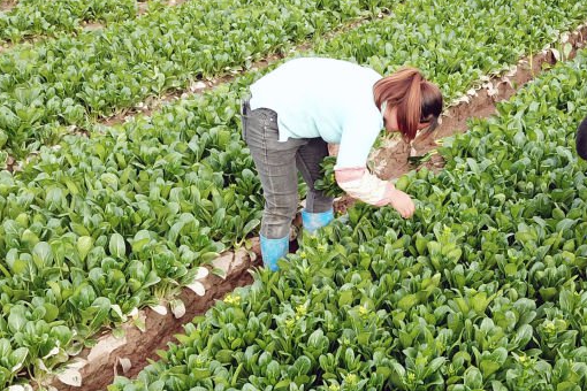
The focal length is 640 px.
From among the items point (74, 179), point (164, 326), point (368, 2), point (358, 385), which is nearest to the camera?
point (358, 385)

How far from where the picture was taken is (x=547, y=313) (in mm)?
3435

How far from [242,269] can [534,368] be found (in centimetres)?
242

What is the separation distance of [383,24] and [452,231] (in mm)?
4785

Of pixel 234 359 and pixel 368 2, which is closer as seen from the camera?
pixel 234 359

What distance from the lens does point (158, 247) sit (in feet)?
14.4

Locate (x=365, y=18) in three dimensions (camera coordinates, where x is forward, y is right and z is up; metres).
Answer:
(9.99, 1.12, 2.66)

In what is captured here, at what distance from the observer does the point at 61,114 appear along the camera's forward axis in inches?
263

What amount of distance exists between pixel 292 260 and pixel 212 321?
2.17 feet

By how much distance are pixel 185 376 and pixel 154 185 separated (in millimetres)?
1958

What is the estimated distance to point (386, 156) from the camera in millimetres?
6271

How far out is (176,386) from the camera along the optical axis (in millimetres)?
3165

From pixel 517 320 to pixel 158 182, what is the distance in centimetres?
278

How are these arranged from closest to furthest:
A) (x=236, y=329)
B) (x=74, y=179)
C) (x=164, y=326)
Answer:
(x=236, y=329)
(x=164, y=326)
(x=74, y=179)

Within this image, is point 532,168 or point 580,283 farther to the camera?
point 532,168

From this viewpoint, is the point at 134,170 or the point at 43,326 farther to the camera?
the point at 134,170

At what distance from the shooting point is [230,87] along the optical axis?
6.73m

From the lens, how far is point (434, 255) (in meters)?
3.82

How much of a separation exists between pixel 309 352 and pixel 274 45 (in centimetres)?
578

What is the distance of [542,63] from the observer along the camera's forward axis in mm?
8184

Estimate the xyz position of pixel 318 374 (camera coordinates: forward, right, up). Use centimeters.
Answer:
(329, 13, -93)

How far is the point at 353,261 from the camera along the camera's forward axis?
3.97 m

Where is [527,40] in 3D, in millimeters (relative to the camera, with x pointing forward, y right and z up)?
(7783, 2891, 1916)
